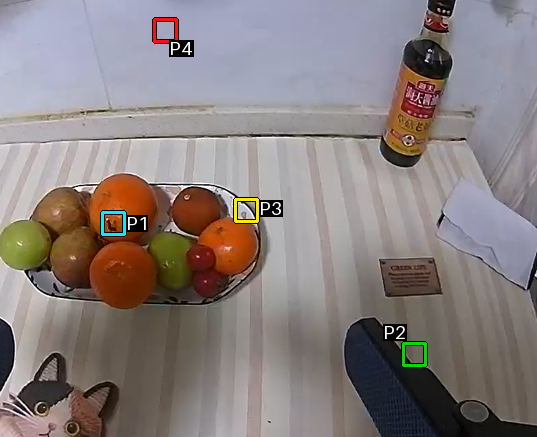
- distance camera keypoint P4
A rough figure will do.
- 18 inches from the camera.
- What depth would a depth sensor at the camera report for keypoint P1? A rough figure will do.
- The camera is 16 inches from keypoint P1.
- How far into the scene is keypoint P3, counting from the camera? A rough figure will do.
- Keypoint P3 sits about 19 inches away.
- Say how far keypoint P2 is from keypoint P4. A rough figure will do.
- Close to 18 inches.
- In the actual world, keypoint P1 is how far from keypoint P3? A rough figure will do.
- About 6 inches apart.
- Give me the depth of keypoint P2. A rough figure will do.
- It's about 17 inches away.
